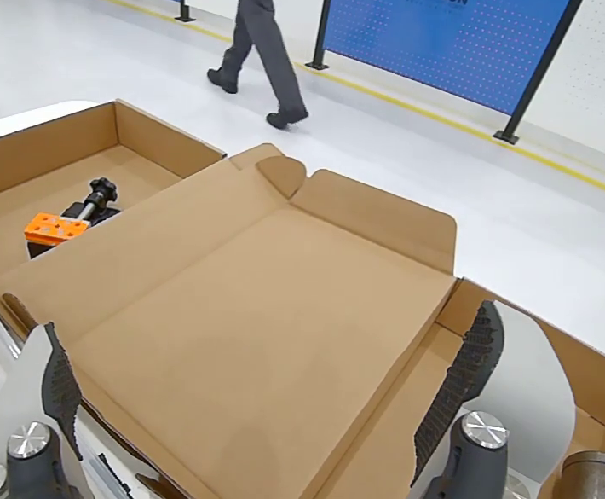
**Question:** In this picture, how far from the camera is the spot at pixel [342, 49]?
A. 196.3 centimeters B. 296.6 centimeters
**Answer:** B

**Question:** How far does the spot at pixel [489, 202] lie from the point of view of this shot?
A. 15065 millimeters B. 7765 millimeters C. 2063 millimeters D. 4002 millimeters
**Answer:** C

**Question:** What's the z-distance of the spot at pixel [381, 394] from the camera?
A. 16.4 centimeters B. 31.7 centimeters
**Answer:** B

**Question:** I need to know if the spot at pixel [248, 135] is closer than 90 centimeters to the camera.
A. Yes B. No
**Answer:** B

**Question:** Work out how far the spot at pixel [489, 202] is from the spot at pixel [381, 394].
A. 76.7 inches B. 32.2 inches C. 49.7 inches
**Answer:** A

